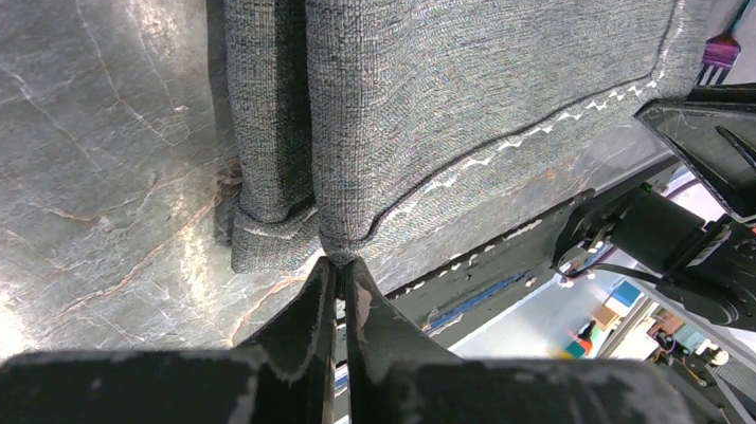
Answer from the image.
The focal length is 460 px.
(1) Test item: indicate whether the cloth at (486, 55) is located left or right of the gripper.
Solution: right
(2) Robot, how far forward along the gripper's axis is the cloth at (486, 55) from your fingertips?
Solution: 0.073 metres
